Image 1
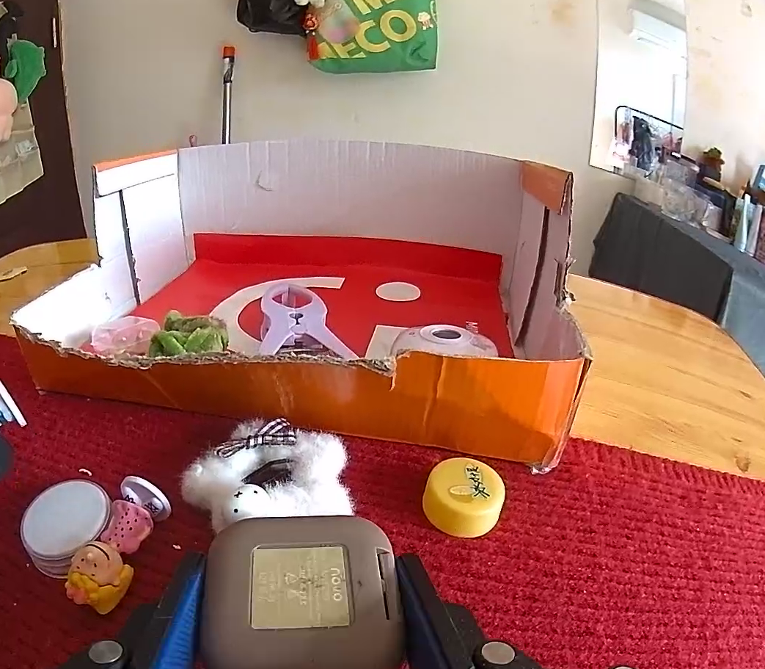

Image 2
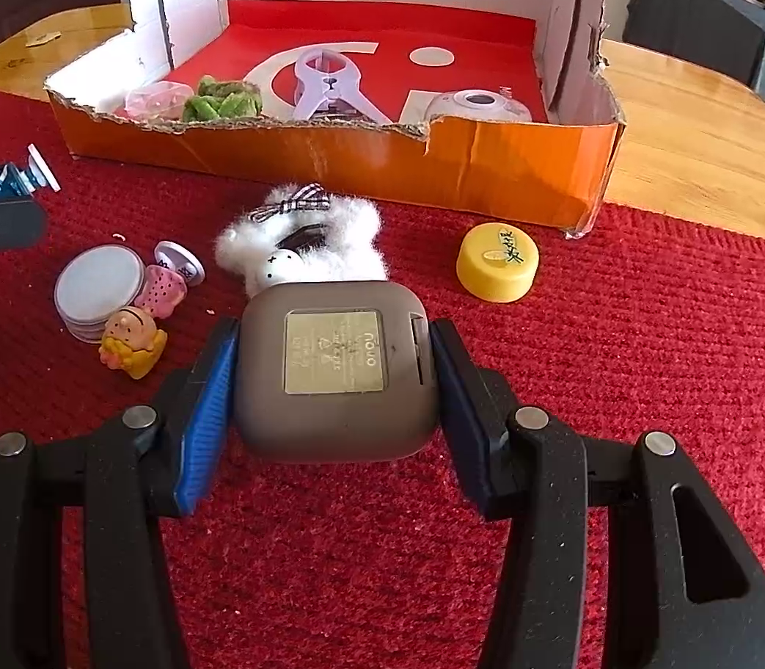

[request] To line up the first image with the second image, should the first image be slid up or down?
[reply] Up.
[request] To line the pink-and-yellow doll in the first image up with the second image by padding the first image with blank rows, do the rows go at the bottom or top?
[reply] Bottom.
